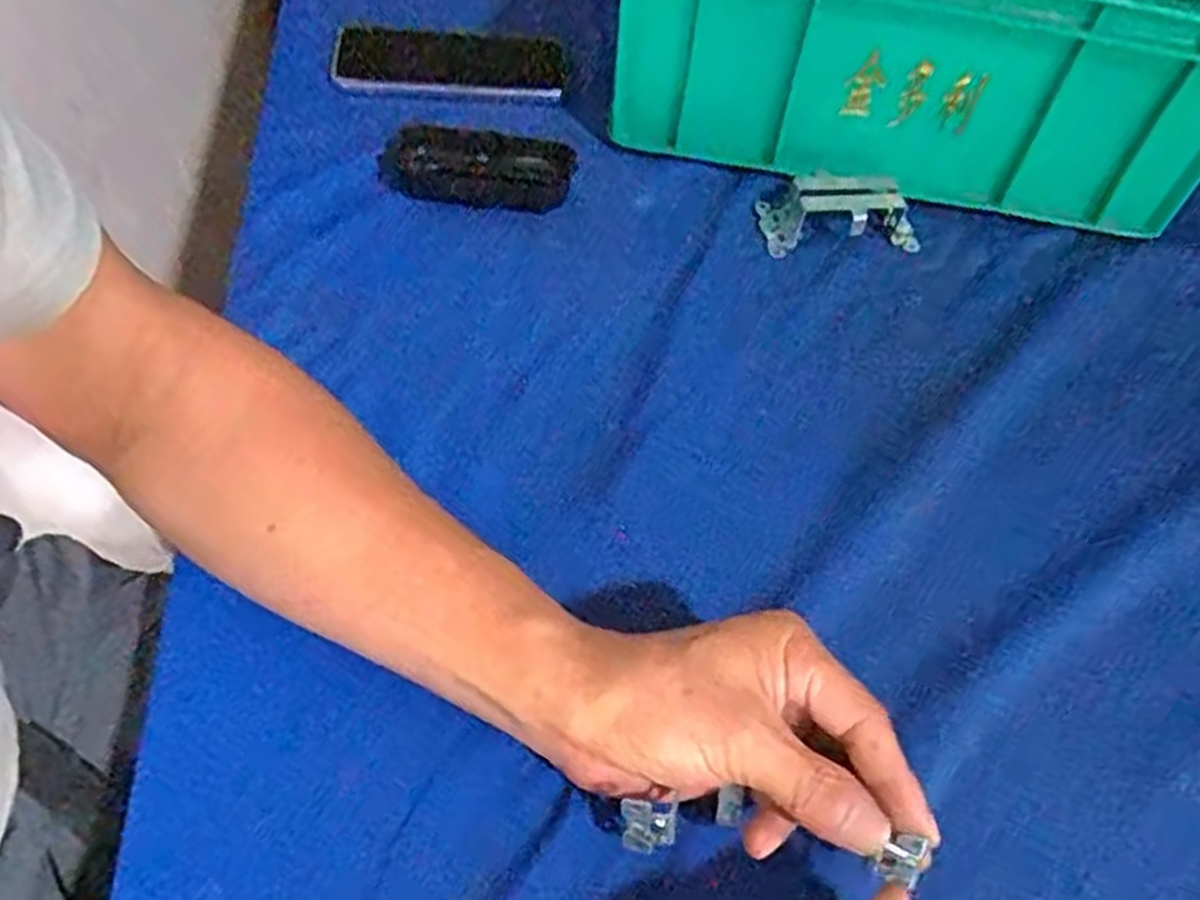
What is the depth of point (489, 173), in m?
0.58
